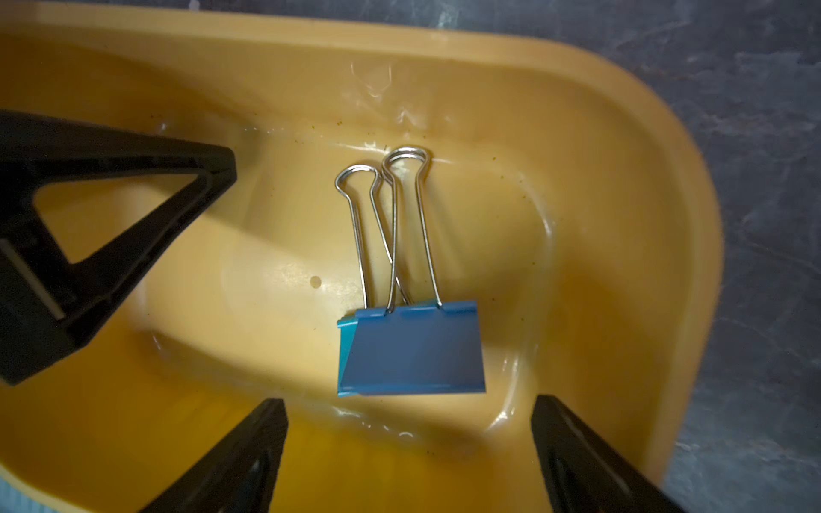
What lateral offset separates the blue binder clip at <413, 350> from the gripper's fingertips?
Answer: Right 0.3 cm
How far should the hand move laterally to line up with the teal clip at <345, 350>?
Answer: Left 2.8 cm
What's the forward offset of the blue binder clip at <413, 350> from the fingertips along the tool axis?
Answer: 2.8 cm
